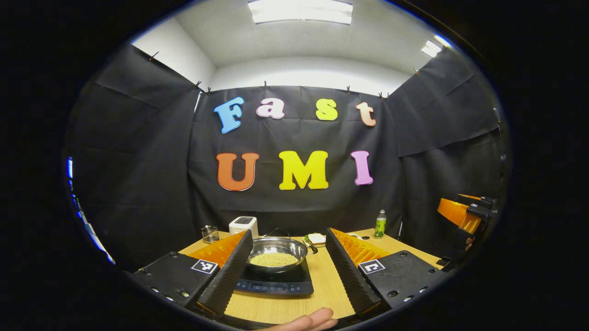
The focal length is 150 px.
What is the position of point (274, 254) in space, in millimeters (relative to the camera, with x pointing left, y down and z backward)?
(79, 404, -498)

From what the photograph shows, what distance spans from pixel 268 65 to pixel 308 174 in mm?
2083

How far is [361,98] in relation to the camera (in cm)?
111.2

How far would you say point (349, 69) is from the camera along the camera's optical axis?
1.721 metres

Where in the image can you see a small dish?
(307, 242)

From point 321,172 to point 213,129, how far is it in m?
0.914

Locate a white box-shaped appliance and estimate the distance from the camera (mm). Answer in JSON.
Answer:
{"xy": [244, 225], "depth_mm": 636}

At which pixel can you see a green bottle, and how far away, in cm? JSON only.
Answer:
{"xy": [380, 224], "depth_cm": 64.4}

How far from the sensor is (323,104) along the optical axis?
3.588 feet

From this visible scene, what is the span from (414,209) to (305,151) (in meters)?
0.991

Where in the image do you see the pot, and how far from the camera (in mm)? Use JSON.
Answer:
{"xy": [277, 254], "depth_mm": 503}

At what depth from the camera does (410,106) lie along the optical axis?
828 millimetres

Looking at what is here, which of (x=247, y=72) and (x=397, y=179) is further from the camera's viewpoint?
(x=247, y=72)

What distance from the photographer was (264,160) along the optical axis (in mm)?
1002

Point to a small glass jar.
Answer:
[210,234]

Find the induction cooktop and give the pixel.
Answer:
[276, 281]

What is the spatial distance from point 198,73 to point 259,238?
2.376m

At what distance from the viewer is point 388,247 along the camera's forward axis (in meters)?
0.522

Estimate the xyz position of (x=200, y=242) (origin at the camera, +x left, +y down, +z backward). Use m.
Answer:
(0.493, 0.457, -0.571)

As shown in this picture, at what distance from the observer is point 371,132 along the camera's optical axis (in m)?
1.061

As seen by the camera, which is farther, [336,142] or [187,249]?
[336,142]

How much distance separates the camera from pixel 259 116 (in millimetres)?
1058

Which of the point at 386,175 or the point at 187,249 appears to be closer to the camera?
the point at 187,249
